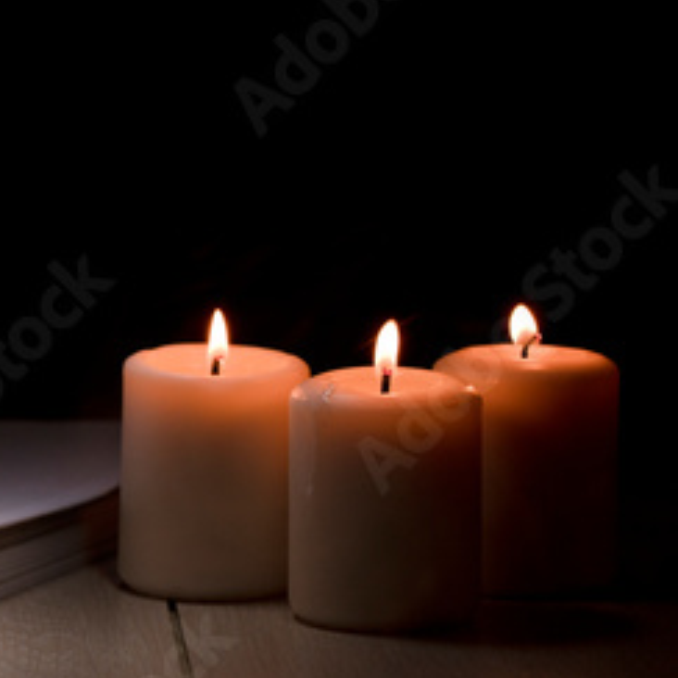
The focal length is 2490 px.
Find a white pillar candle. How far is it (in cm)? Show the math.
Pixel: (384, 498)
Endpoints: (382, 629), (390, 323)
Size in pixels = √((390 - 382)² + (629 - 323)²) = 306 px
True size ≈ 9.4 cm
Depth = focal length · true size / size in pixels = 2490 · 9.4 / 306 = 76.5 cm
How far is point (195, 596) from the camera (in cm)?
80.9
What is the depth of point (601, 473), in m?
0.812
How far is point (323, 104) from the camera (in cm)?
100.4
